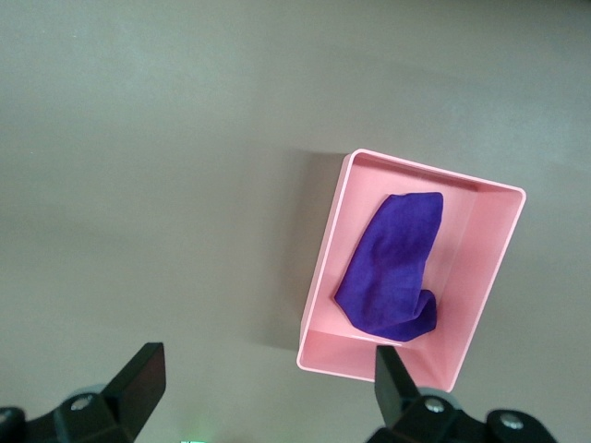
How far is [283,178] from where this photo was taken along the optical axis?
0.547 meters

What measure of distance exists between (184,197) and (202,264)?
4.40 inches

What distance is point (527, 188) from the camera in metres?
0.563

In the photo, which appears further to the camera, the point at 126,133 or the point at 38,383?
the point at 38,383

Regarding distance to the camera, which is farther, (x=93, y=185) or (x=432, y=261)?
(x=432, y=261)

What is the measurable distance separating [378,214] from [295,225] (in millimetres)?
130

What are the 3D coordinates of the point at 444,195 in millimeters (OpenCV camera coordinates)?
(231, -44, 561)

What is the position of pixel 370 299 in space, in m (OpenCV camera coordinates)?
(0.118, 0.124, 0.579)

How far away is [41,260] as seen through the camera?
564 millimetres

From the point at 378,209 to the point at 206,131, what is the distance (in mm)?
288

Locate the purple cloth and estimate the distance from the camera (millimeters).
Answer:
(391, 269), 562 millimeters

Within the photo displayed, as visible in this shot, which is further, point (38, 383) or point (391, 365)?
point (38, 383)

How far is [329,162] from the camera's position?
54.4cm

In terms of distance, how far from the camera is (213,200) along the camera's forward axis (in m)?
0.550

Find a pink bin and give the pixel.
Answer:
(323, 276)

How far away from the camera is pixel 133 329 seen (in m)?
0.597

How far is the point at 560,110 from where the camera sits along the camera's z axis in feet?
1.757

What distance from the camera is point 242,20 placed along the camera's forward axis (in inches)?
19.44

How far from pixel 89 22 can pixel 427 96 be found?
489mm
